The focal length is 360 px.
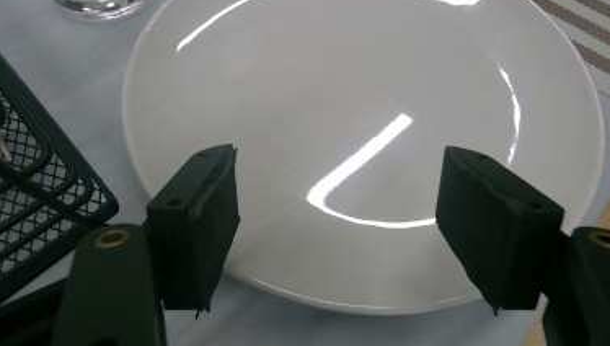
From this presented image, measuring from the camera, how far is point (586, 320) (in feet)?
0.184

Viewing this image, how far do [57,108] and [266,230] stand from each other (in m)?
0.121

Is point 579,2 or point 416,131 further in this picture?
point 579,2

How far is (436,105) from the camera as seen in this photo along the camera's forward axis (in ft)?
0.555

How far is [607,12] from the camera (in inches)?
8.23

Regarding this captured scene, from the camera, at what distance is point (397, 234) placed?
0.452 feet

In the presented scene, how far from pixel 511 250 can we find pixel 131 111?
0.462 feet

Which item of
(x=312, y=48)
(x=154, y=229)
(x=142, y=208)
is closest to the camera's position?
(x=154, y=229)

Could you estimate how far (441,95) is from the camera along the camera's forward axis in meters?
0.172

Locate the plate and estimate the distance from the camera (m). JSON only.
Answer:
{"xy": [362, 85], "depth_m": 0.175}

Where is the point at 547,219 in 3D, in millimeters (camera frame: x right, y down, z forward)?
(49, 9, 70)

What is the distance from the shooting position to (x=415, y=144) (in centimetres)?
15.9

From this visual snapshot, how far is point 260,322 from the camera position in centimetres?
12.7

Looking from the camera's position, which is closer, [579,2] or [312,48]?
[312,48]

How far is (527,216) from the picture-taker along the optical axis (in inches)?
2.76

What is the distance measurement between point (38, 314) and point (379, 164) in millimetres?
124

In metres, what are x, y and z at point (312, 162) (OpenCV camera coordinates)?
(0.003, -0.005, 0.155)

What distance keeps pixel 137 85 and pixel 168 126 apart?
0.073 ft
